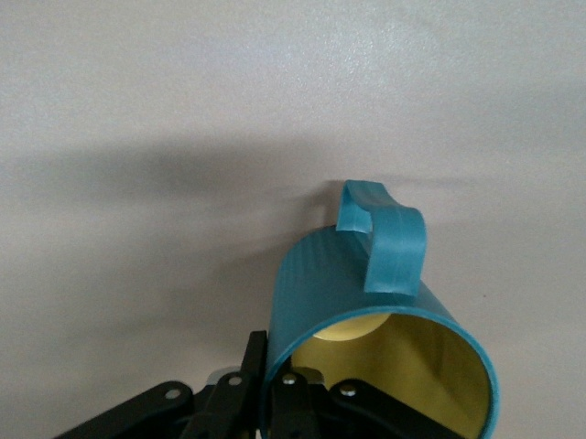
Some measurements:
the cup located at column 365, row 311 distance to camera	10.8 centimeters.
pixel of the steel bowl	Not in this picture.
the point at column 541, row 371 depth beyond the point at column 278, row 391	12.0 centimeters.
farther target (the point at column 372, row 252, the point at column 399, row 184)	The point at column 399, row 184.
